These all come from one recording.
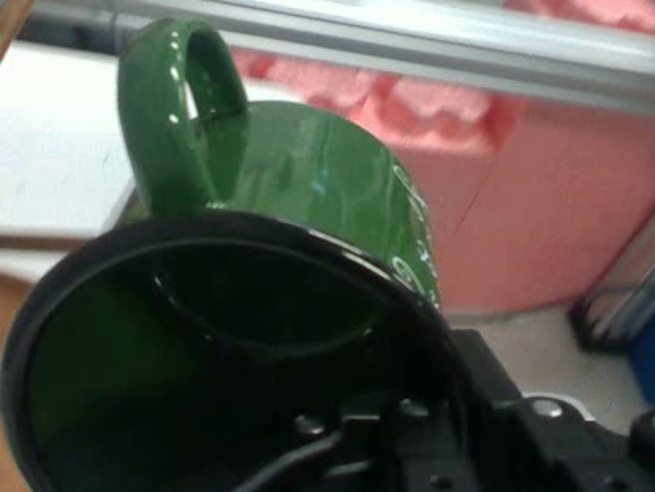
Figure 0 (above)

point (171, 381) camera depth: 0.2 m
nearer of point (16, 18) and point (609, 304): point (16, 18)
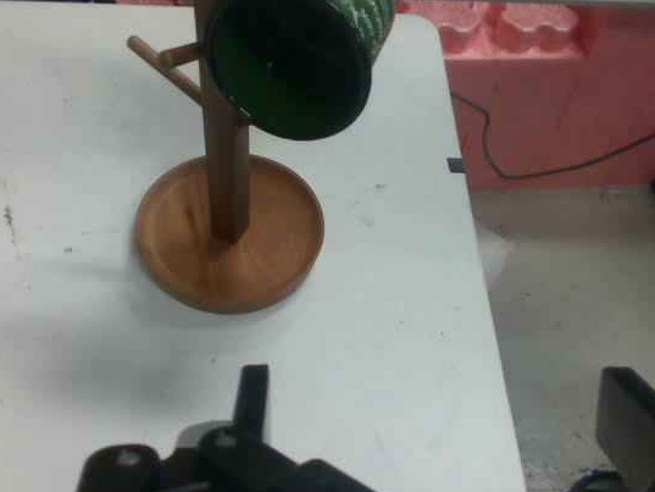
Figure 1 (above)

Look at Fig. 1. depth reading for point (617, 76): 1.2 m
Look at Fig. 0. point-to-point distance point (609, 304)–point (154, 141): 1.3 m
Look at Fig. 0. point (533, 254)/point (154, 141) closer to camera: point (154, 141)
